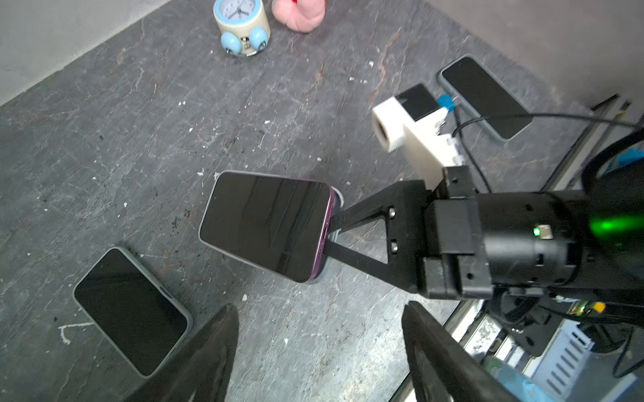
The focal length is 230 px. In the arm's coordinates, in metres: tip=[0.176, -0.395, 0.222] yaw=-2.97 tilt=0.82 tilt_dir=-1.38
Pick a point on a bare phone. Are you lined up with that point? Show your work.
Bare phone: at (265, 222)
Going straight down, the gripper lands at: (322, 294)
Gap right in the image ≈ -0.047 m
Gap up in the image ≈ 0.059 m
Image right, in the arm's axes = (cos(yaw), sin(yaw)) = (cos(-2.97), sin(-2.97)) = (-0.985, -0.171)
Image up, in the arm's axes = (-sin(yaw), cos(yaw)) = (0.171, -0.985)
Move = gap right × image right + gap up × image up = -0.047 × (-0.985, -0.171) + 0.059 × (0.171, -0.985) = (0.056, -0.050) m
Goal = tip + move = (0.176, -0.395) + (0.056, -0.050) = (0.232, -0.445) m
Distance to move = √(0.056² + (-0.050)²) = 0.075 m
Lined up (within 0.02 m)? 0.075 ≥ 0.02, so no
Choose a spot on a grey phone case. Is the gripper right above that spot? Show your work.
Grey phone case: at (137, 264)
Going straight down, the gripper lands at: (322, 294)
Gap right in the image ≈ -0.240 m
Gap up in the image ≈ 0.037 m
Image right, in the arm's axes = (cos(yaw), sin(yaw)) = (cos(-2.97), sin(-2.97)) = (-0.985, -0.171)
Image up, in the arm's axes = (-sin(yaw), cos(yaw)) = (0.171, -0.985)
Move = gap right × image right + gap up × image up = -0.240 × (-0.985, -0.171) + 0.037 × (0.171, -0.985) = (0.243, 0.005) m
Goal = tip + move = (0.176, -0.395) + (0.243, 0.005) = (0.419, -0.390) m
Distance to move = √(0.243² + 0.005²) = 0.243 m
Lined up (within 0.02 m)? 0.243 ≥ 0.02, so no
